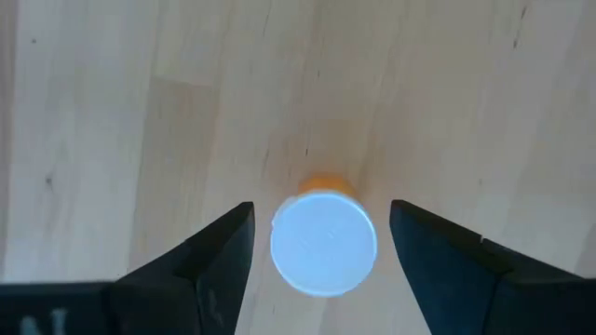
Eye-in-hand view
1. For the tool to point directly at the white cap at (323,235), does it move up or down in the camera picture?
Down.
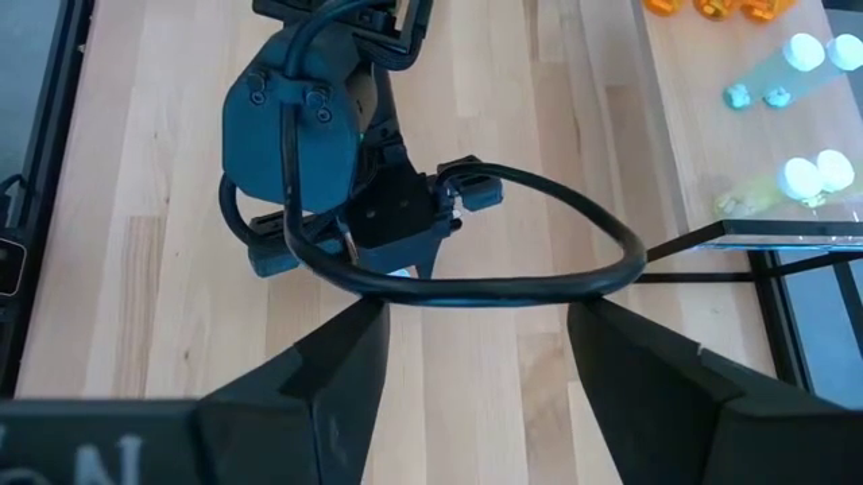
2. For the tool to point directly at the small bottle at (796,59), does it move up or down in the camera picture?
Up.
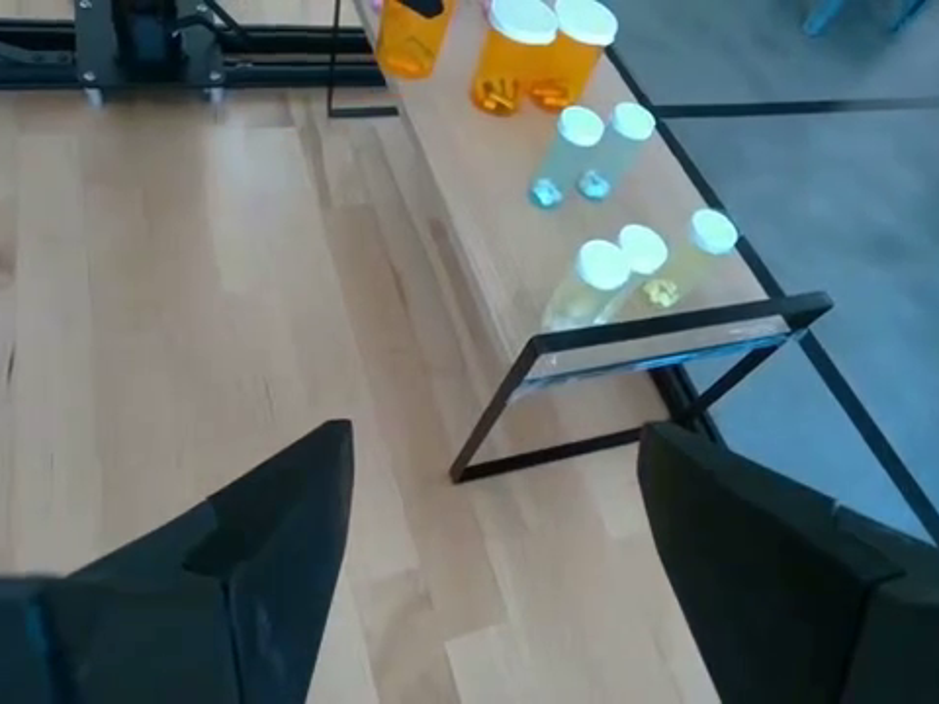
3. For the tool to point directly at the small bottle at (578,135), does it move up or down in the camera picture?
Up.
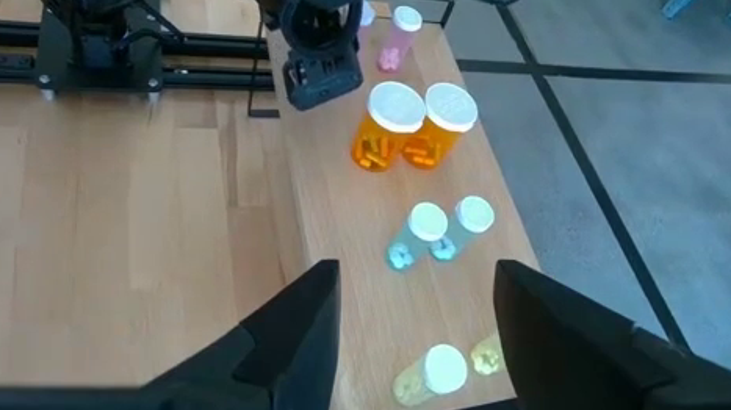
4. For the tool to point directly at the tiny pink white-capped medicine bottle at (407,21), does it move up or down in the camera picture?
Up.
